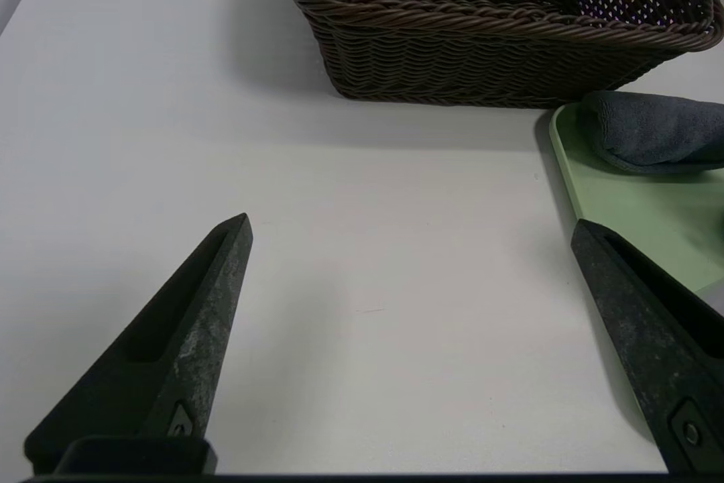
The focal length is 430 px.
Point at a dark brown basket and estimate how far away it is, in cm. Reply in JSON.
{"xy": [480, 52], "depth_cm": 29.0}
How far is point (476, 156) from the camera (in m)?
0.333
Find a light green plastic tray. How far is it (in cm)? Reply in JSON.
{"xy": [661, 210], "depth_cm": 32.5}
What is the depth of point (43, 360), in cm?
22.2
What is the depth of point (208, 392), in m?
0.089
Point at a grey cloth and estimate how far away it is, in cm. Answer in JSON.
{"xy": [655, 135], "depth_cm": 30.8}
